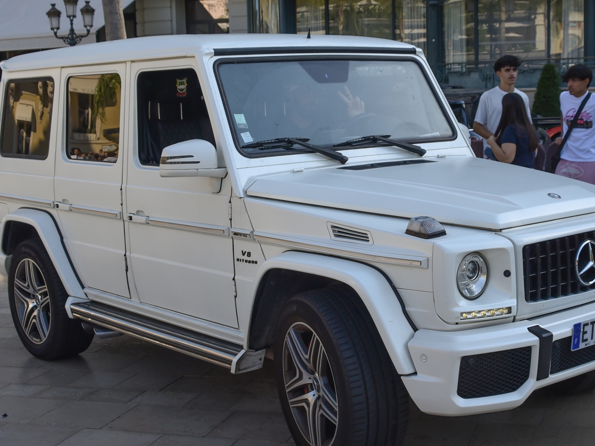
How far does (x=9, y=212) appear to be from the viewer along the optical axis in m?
6.46

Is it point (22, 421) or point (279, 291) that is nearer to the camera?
point (279, 291)

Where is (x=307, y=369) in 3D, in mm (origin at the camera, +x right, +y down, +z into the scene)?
(47, 686, 4070)

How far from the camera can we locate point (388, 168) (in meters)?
4.56

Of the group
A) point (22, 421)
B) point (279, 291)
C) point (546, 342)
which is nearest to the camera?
point (546, 342)

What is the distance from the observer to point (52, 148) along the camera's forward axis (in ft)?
19.5

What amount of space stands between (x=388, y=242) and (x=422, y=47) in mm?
24399

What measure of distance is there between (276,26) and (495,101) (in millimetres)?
21397

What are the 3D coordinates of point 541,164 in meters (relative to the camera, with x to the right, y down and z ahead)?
(2.77, -0.66, 9.76)

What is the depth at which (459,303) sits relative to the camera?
3.51 metres

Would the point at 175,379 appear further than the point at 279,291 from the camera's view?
Yes

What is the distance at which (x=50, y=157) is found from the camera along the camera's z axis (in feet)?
19.6

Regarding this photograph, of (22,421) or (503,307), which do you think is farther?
(22,421)

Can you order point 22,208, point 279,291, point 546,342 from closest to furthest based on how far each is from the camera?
1. point 546,342
2. point 279,291
3. point 22,208

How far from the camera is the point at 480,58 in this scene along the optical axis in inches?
1075

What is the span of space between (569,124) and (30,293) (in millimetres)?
4857

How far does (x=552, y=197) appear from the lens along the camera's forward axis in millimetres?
3971

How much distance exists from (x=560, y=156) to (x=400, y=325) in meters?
4.97

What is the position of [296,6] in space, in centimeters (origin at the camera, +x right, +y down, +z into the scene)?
(-4, -703, 2836)

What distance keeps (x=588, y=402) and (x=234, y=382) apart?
221cm

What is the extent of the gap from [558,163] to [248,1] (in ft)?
72.9

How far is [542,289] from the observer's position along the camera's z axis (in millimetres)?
3728

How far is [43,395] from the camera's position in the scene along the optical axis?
18.5 ft
